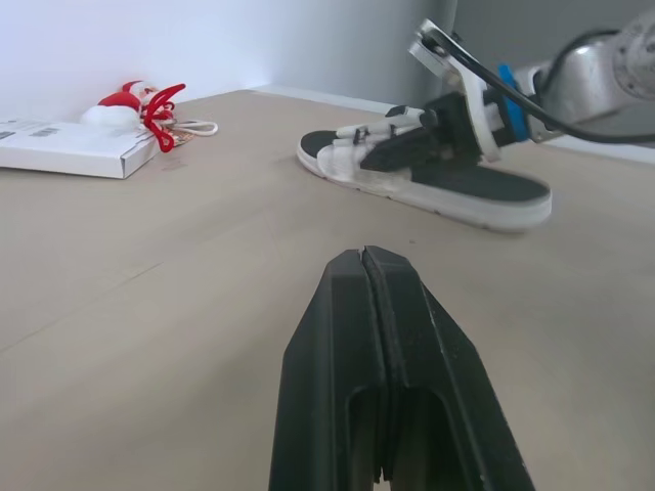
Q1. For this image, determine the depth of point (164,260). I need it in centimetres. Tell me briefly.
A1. Looks like 26.6 centimetres.

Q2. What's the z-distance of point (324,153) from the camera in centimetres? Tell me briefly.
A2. 38.9 centimetres, roughly.

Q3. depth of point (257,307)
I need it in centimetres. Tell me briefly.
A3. Somewhere near 23.1 centimetres.

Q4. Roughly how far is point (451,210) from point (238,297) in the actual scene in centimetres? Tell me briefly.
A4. Roughly 19.4 centimetres in a straight line.

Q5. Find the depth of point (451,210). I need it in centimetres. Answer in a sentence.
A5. I'd say 33.7 centimetres.

